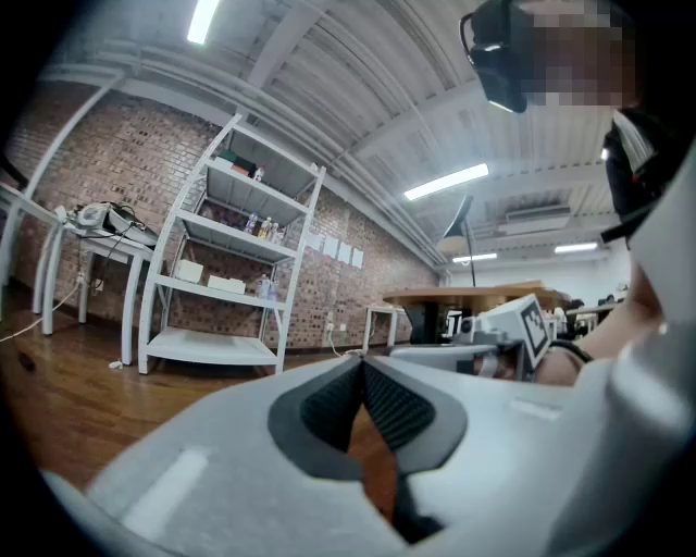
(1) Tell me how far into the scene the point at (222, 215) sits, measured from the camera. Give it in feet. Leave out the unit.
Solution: 4.3
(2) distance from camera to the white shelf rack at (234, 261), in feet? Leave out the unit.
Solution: 4.5
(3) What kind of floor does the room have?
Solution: A shiny brown wood-look floor.
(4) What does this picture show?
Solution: A fisheye view past a gripper's jaws into a room with a metal shelf rack, tables, a brick wall and a person whose face is blurred out.
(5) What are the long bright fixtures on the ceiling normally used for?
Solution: Lighting the room.
